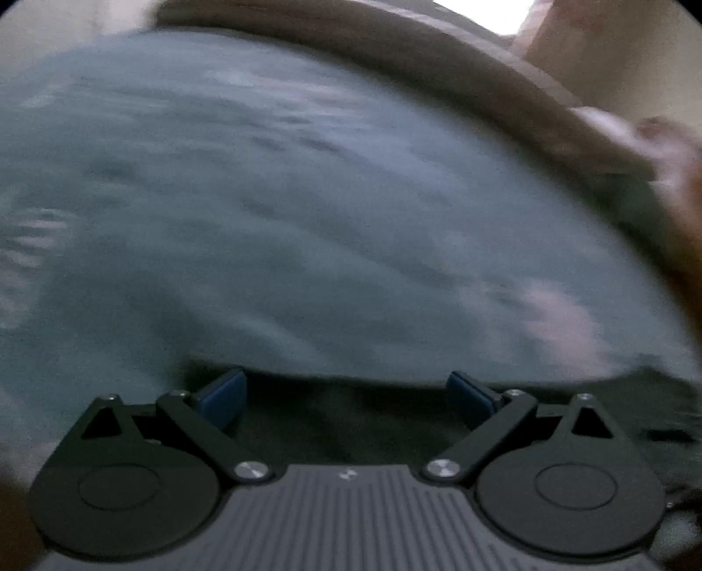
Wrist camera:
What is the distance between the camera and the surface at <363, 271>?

In camera coordinates, the surface at <363, 271> has a depth of 9.5 in.

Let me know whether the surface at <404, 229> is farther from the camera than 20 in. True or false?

false

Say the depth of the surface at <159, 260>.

From where the picture was taken, the surface at <159, 260> is about 7.4 in away.

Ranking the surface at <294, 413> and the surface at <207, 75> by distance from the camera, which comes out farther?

Between the surface at <294, 413> and the surface at <207, 75>, the object deeper in the scene is the surface at <207, 75>.

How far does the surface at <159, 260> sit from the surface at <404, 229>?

The surface at <159, 260> lies at a distance from the surface at <404, 229> of about 8.1 in.

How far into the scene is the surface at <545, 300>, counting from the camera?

Seen from the camera, the surface at <545, 300> lies at a depth of 12.4 in.

